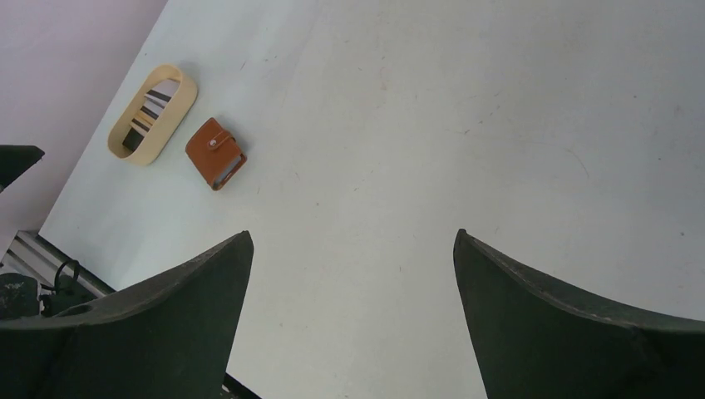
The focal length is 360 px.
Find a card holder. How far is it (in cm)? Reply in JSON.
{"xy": [214, 151], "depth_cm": 55.9}
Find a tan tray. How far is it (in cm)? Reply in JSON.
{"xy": [145, 154], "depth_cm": 61.9}
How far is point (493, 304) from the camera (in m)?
0.107
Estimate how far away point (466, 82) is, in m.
0.460
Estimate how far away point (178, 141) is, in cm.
63.6
